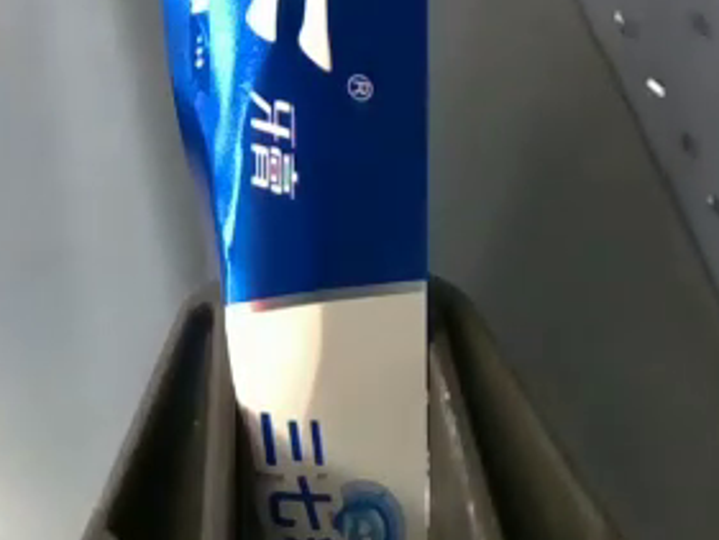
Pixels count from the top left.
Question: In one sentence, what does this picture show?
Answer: A shiny blue and white package with Chinese characters on it is held between two dark gripper fingers, above a grey surface.

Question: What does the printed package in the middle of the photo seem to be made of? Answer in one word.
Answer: Cardboard

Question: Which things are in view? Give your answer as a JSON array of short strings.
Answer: ["blue and white package", "gripper fingers", "grey surface", "grey panel with small holes"]

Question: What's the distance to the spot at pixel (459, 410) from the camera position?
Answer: It's 101 mm away.

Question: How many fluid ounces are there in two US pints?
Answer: There are 32 US fluid ounces in two US pints.

